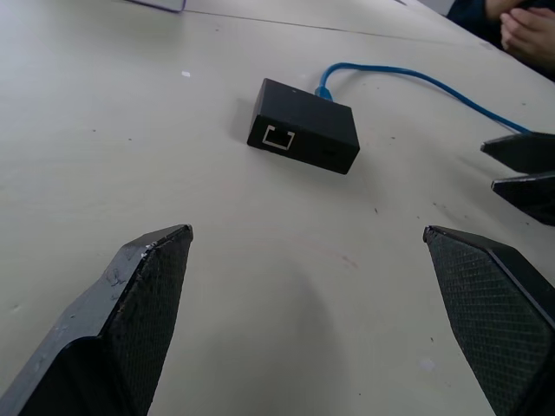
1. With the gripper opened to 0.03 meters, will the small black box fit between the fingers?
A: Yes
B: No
B
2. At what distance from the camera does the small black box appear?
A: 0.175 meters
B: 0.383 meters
A
